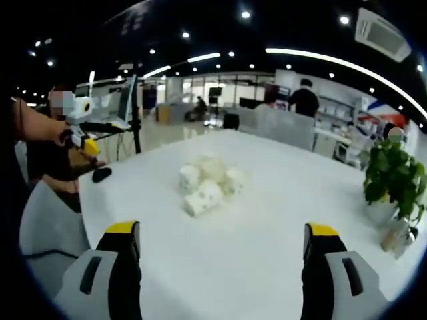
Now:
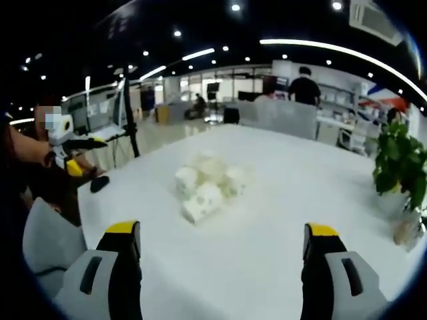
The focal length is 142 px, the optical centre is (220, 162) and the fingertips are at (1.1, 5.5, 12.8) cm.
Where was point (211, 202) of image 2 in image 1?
[212, 198]
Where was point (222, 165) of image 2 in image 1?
[223, 166]
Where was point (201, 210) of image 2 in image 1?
[202, 204]
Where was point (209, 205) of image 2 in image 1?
[210, 201]
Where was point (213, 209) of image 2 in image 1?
[213, 205]
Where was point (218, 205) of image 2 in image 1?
[218, 201]
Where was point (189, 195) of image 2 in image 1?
[192, 190]
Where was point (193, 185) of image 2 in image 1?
[197, 180]
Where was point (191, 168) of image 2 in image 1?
[194, 166]
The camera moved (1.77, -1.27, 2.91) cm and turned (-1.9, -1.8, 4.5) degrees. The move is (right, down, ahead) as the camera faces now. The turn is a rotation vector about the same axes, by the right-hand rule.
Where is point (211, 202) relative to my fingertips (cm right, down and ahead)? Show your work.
Same point in image 1: (212, 198)
Lens distortion: small
With the camera's turn undone = (212, 198) rotated by (1.9, 1.8, -4.5) degrees = (219, 193)
Shift in y = 193 - 202 = -9 px, too small to triangulate
Depth by eye ≈ 29.8 cm
Right of the camera ≈ -1.8 cm
Down from the camera ≈ 8.8 cm
From the fingertips = (right, down, depth) - fingertips = (-1.8, 8.8, 29.8) - (1.1, 5.5, 12.8) = (-2.9, 3.3, 17.0) cm
Between the fingers? no
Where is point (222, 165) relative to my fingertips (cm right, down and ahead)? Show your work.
Same point in image 1: (223, 166)
Lens distortion: small
With the camera's turn undone = (223, 166) rotated by (1.9, 1.8, -4.5) degrees = (228, 161)
Shift in x = 228 - 222 = 6 px, too small to triangulate
Depth by eye ≈ 37.2 cm
Right of the camera = (x - centre x) * depth / focal length = (222 - 220) * 37.2 / 142 = 0.5 cm
Down from the camera = (y - centre y) * depth / focal length = (165 - 162) * 37.2 / 142 = 0.8 cm
From the fingertips = (right, down, depth) - fingertips = (0.5, 0.8, 37.2) - (1.1, 5.5, 12.8) = (-0.6, -4.7, 24.4) cm
Between the fingers? no
